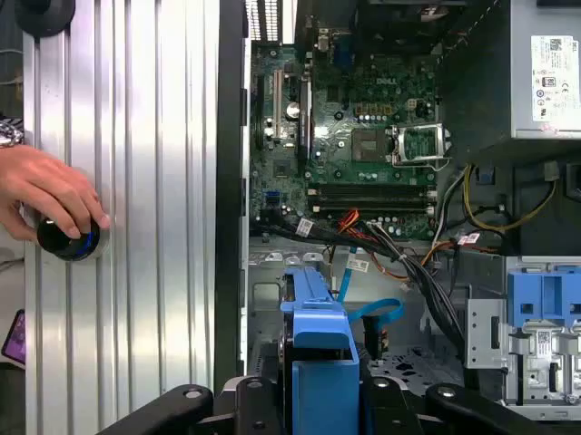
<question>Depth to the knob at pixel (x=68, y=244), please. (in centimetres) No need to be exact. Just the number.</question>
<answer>42</answer>
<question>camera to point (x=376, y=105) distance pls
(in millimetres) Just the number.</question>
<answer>457</answer>
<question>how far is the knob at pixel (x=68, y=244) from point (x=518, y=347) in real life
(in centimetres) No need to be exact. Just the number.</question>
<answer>47</answer>
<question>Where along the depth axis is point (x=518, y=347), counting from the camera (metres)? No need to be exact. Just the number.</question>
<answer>0.31</answer>
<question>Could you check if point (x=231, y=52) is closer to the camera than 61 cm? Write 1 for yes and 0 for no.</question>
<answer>1</answer>
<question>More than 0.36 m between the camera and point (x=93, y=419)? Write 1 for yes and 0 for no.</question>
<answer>1</answer>
